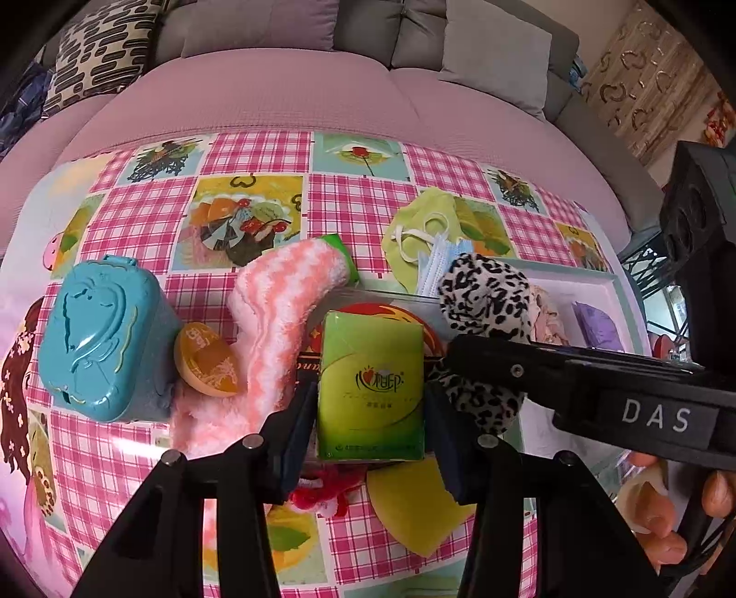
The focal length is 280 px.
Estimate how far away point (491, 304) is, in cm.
12.1
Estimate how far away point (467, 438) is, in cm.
8.1
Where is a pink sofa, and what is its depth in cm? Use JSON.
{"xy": [276, 92], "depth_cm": 35.5}
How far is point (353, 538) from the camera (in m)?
0.154
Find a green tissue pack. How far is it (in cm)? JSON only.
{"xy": [371, 387], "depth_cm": 11.3}
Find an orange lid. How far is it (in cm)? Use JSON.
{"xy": [207, 359], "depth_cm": 14.6}
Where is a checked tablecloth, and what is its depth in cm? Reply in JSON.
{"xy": [258, 152], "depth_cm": 26.6}
